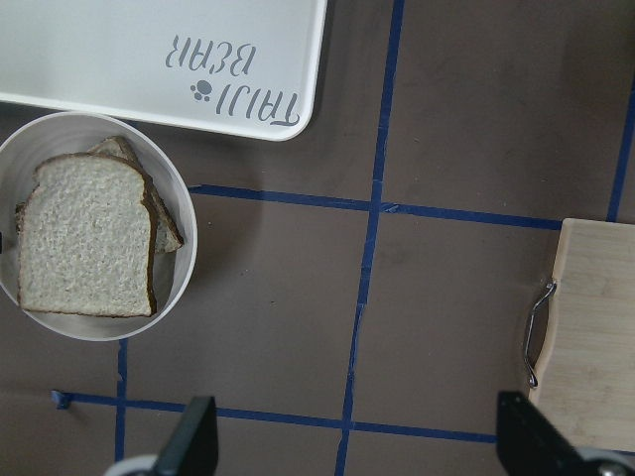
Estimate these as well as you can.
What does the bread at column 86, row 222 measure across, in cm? 11.4 cm
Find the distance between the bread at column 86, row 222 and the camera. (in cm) 40.2 cm
